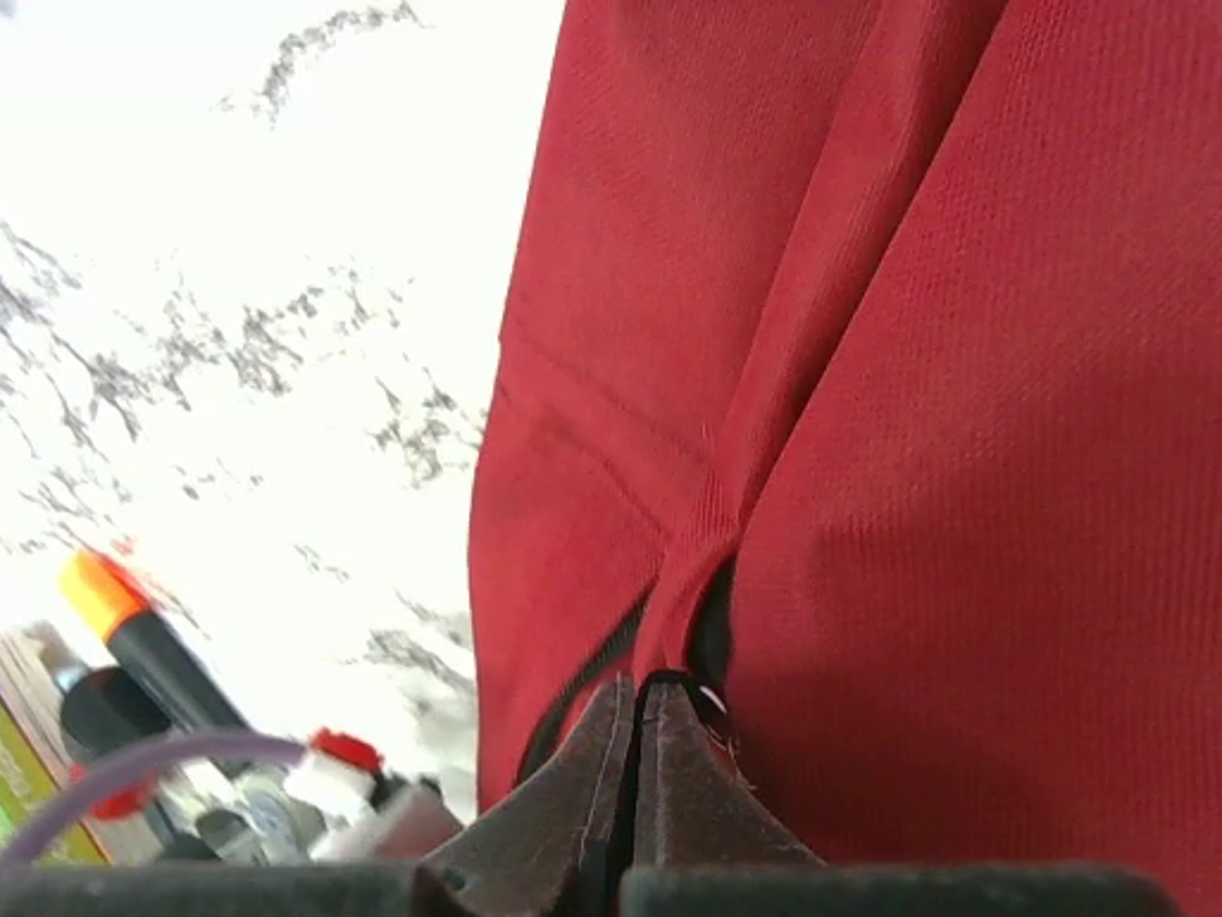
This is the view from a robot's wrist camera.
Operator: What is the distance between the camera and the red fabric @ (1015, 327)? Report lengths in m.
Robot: 0.131m
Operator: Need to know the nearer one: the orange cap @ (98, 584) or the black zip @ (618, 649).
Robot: the black zip
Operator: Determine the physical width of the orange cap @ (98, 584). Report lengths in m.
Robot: 0.023m
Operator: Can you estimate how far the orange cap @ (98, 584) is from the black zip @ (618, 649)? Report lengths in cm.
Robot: 27.5cm
